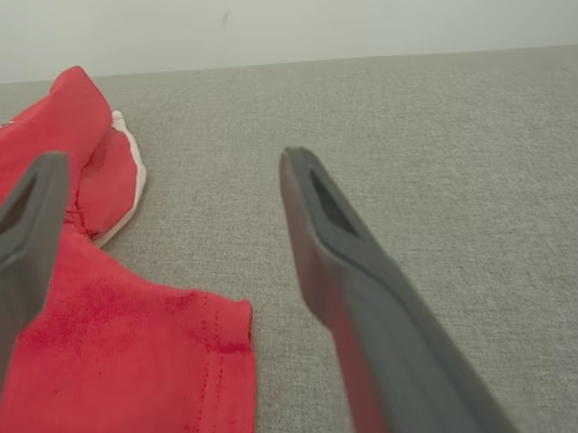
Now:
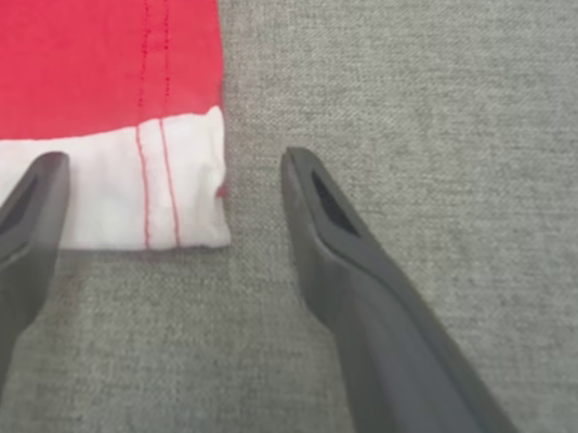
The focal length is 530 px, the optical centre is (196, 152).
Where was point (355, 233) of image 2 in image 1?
on the gripper
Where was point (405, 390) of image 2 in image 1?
on the gripper
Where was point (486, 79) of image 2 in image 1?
[564, 364]
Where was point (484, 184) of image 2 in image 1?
out of view
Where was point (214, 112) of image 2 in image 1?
hidden
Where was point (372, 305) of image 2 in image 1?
on the gripper
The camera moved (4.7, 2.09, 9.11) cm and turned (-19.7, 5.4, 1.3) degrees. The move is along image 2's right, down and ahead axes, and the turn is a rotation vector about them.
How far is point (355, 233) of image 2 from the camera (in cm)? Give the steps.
Same point in image 1: it moves with the camera, so can't triangulate
Estimated depth ~ 8.7 cm
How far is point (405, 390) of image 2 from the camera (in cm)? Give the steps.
Same point in image 1: it moves with the camera, so can't triangulate
Estimated depth ~ 6.3 cm
